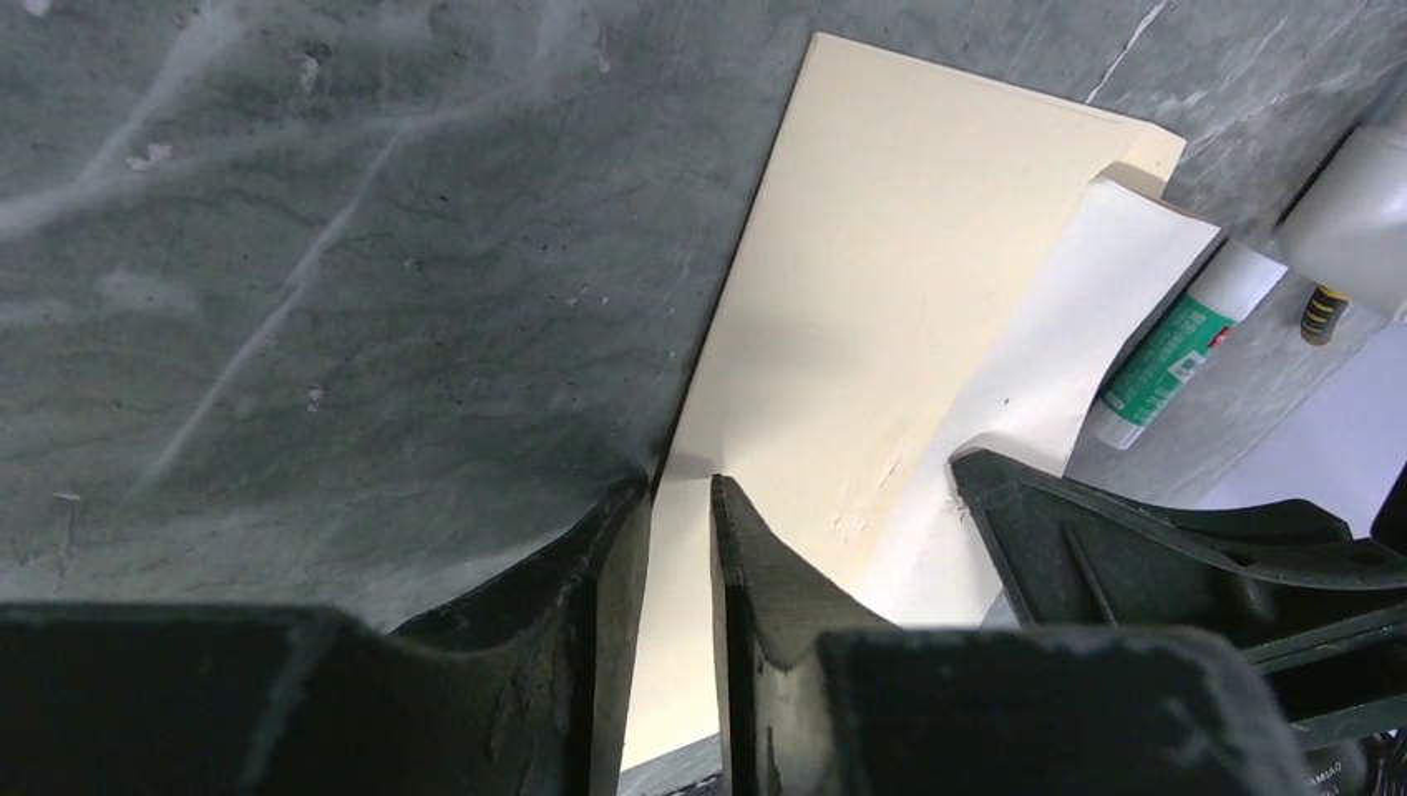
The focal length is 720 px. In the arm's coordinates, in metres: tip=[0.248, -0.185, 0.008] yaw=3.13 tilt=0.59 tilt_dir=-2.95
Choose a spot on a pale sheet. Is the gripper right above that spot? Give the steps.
Pale sheet: at (934, 165)
Where the gripper would land: (666, 478)
Offset right in the picture ≈ 0.059 m
Offset up in the picture ≈ 0.056 m
Picture right, in the arm's axes = (cos(yaw), sin(yaw)) = (cos(3.13), sin(3.13)) = (-1.000, 0.012)
Picture up, in the arm's axes = (-sin(yaw), cos(yaw)) = (-0.012, -1.000)
Move = offset right * picture right + offset up * picture up = 0.059 * (-1.000, 0.012) + 0.056 * (-0.012, -1.000) = (-0.060, -0.055) m
New position = tip + move = (0.248, -0.185) + (-0.060, -0.055) = (0.188, -0.240) m
Distance to move = sqrt((-0.060)^2 + (-0.055)^2) = 0.081 m
Lined up (within 0.02 m)? 0.081 >= 0.02, so no
